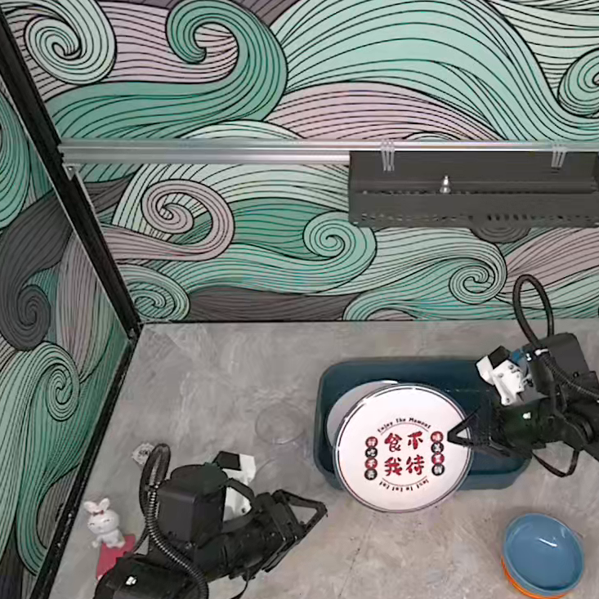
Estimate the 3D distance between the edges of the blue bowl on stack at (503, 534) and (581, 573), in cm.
12.0
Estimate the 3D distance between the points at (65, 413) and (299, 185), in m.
0.577
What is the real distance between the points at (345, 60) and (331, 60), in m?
0.021
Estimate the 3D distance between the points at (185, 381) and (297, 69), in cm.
59.5
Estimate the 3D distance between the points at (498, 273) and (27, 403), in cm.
87.6
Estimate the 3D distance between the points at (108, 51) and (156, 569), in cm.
75.9
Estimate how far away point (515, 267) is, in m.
1.200
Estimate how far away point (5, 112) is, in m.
0.887
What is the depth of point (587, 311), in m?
1.280
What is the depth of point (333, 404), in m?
1.063
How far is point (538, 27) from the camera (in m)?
0.856
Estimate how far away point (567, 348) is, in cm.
67.9
